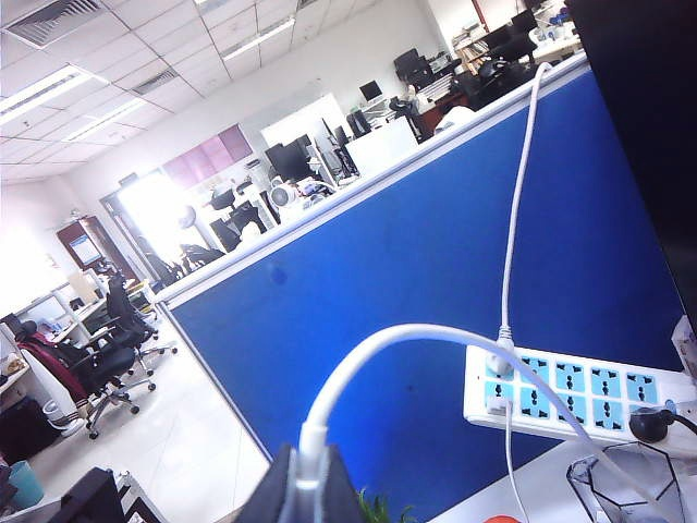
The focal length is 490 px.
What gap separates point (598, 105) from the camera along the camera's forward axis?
0.604 m

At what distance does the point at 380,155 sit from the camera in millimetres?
2560

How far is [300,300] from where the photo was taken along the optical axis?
59.9 cm

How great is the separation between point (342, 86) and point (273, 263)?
6615mm

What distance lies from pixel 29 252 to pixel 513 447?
592.2cm

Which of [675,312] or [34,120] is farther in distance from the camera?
[34,120]

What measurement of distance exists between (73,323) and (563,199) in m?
5.179

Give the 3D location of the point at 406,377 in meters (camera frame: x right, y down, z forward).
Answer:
(0.067, 0.152, 0.639)

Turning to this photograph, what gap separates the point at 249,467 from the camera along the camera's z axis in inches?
97.15

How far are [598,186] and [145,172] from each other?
21.715ft

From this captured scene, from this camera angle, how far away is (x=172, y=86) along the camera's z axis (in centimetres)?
570.2

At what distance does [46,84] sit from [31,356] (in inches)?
84.08

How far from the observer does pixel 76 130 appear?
5.380 metres

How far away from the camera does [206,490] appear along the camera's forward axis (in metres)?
2.474

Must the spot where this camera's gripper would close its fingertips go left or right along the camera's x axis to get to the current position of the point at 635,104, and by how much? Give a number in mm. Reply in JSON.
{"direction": "right", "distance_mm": 201}

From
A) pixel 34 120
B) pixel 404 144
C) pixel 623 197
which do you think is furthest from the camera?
pixel 34 120

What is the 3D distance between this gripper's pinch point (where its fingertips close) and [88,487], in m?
0.305

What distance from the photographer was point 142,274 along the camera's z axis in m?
6.351

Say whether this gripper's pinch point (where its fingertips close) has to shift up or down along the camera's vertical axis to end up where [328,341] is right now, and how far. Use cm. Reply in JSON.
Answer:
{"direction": "down", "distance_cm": 6.4}

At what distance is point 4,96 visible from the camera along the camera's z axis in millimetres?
3777

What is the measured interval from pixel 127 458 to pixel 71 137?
3817 millimetres

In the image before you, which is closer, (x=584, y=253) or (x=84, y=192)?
(x=584, y=253)

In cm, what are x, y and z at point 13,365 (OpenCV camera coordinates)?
(-275.4, 85.3, 400.6)

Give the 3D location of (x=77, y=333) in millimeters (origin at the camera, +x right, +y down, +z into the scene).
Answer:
(-2668, 714, 4795)

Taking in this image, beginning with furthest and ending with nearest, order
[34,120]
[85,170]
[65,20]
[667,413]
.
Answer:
[85,170] > [34,120] > [65,20] > [667,413]

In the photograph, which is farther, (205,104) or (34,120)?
(205,104)

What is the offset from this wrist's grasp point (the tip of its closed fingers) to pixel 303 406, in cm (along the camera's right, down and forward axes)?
(-5.6, 14.9, 53.0)
